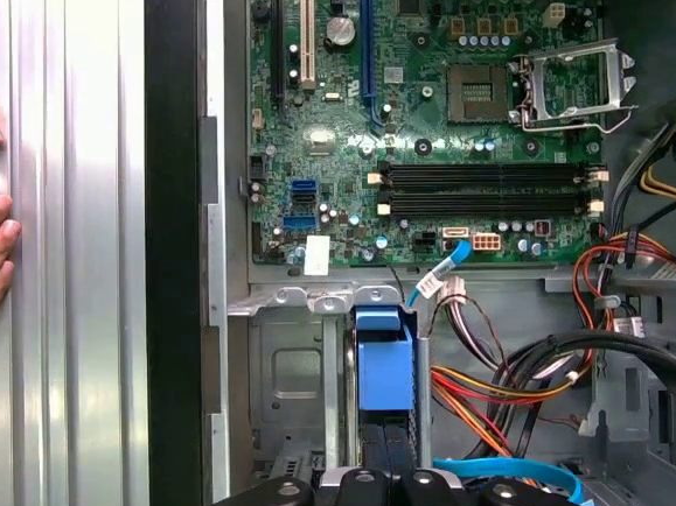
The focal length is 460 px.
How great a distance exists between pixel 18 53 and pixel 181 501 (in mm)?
345

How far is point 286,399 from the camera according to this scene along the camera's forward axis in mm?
331

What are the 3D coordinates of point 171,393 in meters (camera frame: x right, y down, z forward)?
(-0.059, 0.050, 0.162)

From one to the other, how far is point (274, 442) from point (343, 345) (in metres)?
0.179

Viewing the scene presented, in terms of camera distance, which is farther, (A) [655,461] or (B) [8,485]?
(B) [8,485]

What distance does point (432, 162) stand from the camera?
32.2cm

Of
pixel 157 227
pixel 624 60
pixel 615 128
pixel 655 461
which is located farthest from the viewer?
pixel 615 128

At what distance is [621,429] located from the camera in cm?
27.0

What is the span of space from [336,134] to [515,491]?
0.263 metres

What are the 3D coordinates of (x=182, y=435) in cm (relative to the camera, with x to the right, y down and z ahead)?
(-5.5, 6.4, 16.1)

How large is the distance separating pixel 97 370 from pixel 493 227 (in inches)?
11.91

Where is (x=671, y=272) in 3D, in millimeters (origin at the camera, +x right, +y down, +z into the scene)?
(202, 12, 271)

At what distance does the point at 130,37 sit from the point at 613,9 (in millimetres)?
342

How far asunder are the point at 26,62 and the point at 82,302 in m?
0.180

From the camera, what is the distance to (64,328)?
339 mm

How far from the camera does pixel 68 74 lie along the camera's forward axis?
13.47 inches

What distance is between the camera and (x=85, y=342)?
33.9 centimetres

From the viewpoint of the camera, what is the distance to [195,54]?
16.6 centimetres

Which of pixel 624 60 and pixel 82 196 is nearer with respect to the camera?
pixel 624 60

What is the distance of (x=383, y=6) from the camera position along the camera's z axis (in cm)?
32.7

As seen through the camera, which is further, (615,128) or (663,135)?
(615,128)

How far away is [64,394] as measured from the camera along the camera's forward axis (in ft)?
1.107

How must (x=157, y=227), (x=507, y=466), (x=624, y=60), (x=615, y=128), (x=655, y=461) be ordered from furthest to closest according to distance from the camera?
1. (x=615, y=128)
2. (x=624, y=60)
3. (x=655, y=461)
4. (x=507, y=466)
5. (x=157, y=227)
